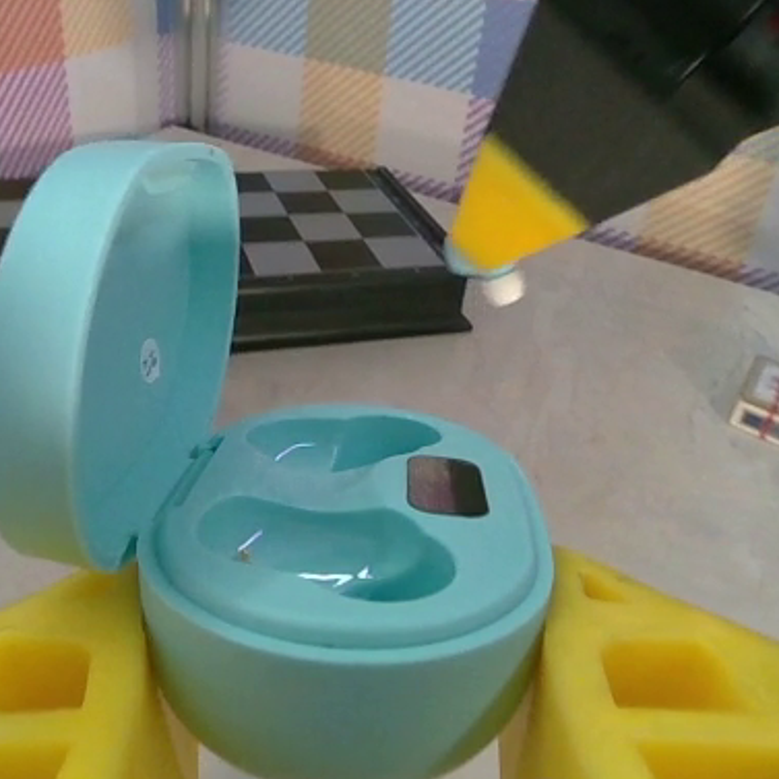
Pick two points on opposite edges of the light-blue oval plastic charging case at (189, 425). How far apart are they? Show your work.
Actual size ≈ 5.7 cm
Endpoints: (10, 235), (488, 741)
Apparent size = √((488 − 10)² + (741 − 235)²) = 696 px
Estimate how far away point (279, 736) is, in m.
0.064
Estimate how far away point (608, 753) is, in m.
0.054
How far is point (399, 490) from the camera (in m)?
0.084
